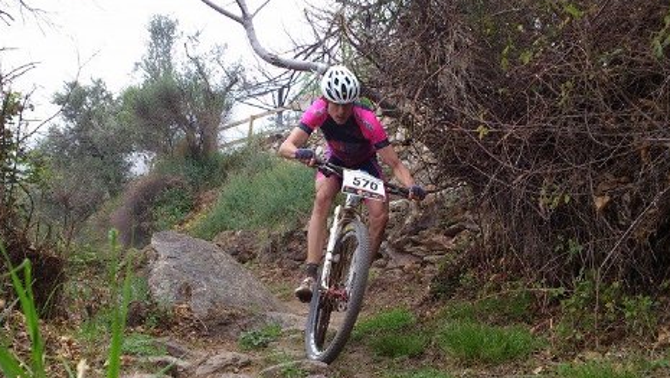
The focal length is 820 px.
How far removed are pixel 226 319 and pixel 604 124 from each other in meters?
3.66

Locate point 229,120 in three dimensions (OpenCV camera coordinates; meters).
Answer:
(-2.84, -1.84, 22.25)

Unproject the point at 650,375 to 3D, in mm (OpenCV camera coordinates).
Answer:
(1671, 988, 4298)

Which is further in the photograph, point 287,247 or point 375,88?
point 287,247

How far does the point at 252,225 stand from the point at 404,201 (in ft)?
14.5

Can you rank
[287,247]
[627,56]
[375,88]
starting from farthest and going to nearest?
[287,247] → [375,88] → [627,56]

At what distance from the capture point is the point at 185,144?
21.2 metres

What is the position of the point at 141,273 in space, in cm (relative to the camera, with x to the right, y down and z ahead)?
(-197, 86, 839)

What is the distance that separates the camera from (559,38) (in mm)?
5239

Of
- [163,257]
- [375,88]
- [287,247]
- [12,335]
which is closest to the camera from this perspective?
[12,335]

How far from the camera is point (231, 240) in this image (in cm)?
1377

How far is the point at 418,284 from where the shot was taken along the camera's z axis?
880 cm

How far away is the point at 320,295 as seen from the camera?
220 inches

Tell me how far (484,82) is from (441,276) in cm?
214

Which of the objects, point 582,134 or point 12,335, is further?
point 582,134

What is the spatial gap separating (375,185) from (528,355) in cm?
145

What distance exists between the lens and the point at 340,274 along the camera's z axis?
5707 mm

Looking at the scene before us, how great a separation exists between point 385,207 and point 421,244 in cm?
369

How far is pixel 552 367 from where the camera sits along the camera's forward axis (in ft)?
15.6

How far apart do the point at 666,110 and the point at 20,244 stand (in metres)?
3.91

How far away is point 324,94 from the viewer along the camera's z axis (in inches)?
221

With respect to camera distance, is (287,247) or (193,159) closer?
(287,247)

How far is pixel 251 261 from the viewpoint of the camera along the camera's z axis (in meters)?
12.5
